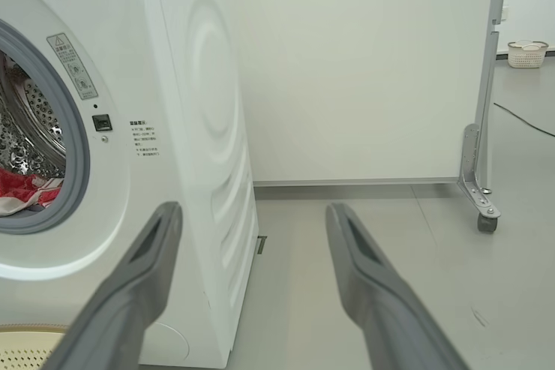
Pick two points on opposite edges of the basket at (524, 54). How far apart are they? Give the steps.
Actual span ≈ 23.2 cm
Opposite edges: (508, 54), (544, 54)
Apparent span = 544 - 508 = 36 px
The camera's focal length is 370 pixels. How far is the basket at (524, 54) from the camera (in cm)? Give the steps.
Depth = focal length × actual span / apparent span = 370 × 23.2 / 36 = 238.4 cm
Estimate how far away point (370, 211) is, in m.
1.166
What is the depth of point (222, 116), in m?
0.695
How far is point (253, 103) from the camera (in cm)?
107.9
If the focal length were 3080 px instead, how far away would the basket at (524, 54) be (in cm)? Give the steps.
Depth = focal length × actual span / apparent span = 3080 × 23.2 / 36 = 1984.9 cm
